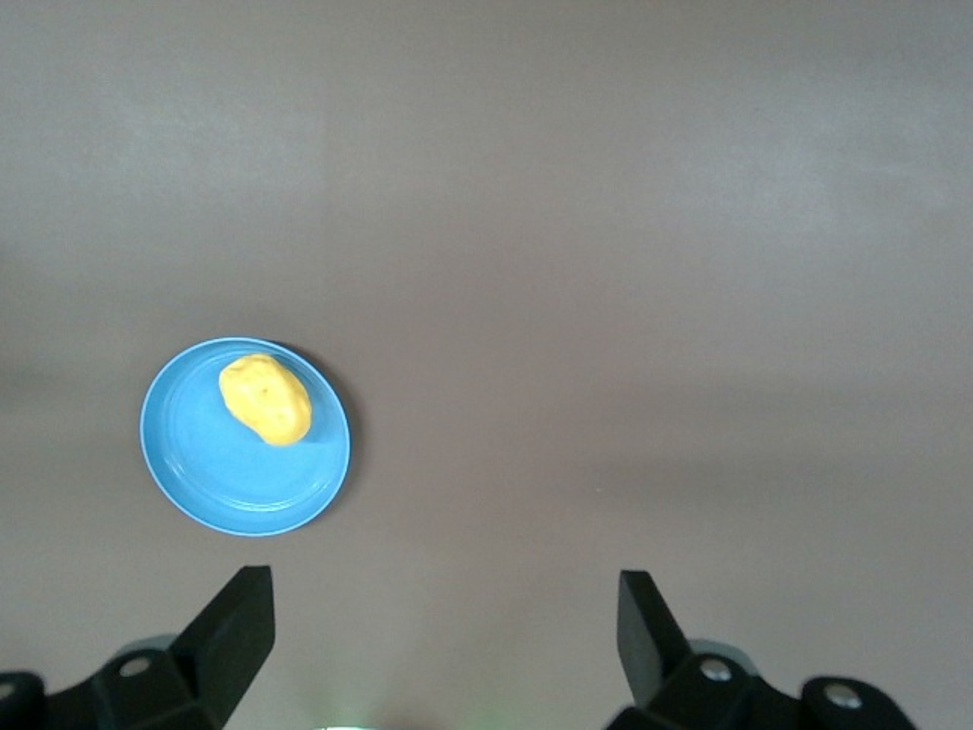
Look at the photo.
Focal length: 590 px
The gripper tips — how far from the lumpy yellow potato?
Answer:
~0.402 m
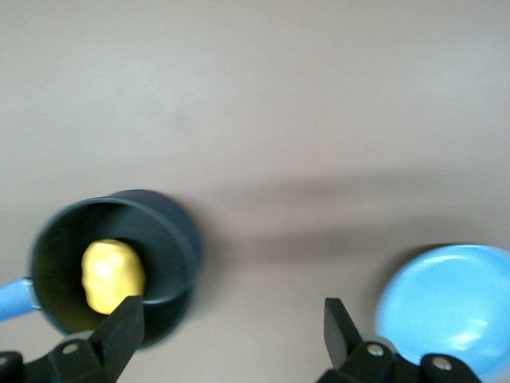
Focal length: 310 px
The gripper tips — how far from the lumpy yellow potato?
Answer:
~0.246 m
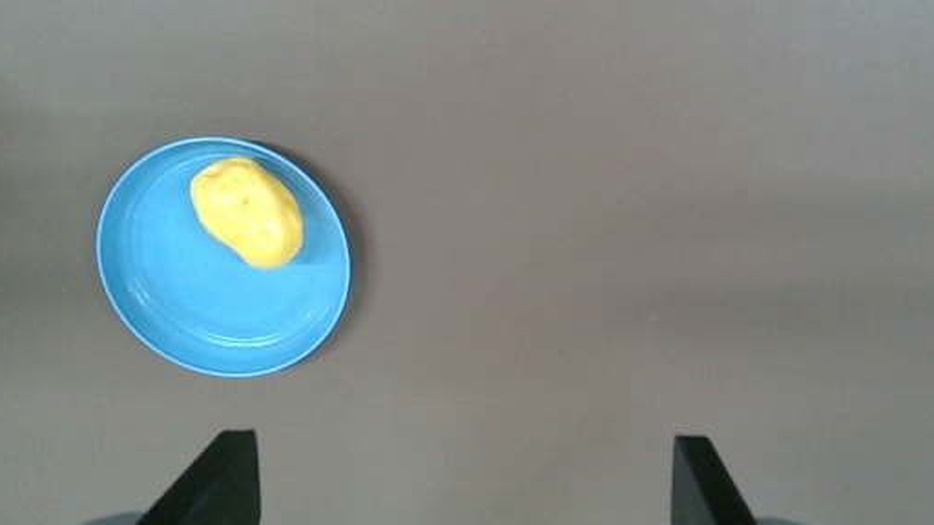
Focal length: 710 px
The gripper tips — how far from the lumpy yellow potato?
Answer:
~0.399 m
